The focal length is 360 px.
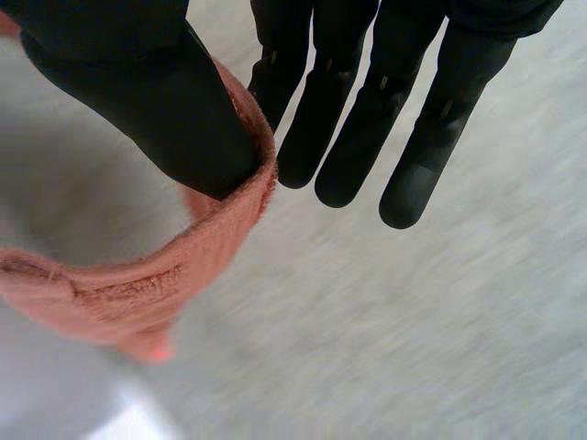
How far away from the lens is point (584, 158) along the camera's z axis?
0.582m

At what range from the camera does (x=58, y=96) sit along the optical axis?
592 millimetres

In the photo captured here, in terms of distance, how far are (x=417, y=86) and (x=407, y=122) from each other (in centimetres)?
6.4

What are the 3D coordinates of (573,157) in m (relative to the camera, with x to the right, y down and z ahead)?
(0.461, -0.097, 0.582)

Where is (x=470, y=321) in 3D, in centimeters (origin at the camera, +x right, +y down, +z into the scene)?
(28.0, 16.2, 55.6)

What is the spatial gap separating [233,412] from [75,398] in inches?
8.56

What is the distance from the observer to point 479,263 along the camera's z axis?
565 millimetres

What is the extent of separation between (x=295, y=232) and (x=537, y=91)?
1.521ft

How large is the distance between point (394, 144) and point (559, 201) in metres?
0.279

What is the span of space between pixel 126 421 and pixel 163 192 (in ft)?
1.132

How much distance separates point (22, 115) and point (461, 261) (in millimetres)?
750

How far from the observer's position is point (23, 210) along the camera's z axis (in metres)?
0.574

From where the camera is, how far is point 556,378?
547 millimetres

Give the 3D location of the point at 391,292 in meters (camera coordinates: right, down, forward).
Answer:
(0.156, 0.118, 0.560)

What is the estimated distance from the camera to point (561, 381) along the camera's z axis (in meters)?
0.546

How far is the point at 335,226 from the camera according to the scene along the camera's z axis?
570 millimetres

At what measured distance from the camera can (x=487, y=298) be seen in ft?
1.835

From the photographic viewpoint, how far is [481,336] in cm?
55.3
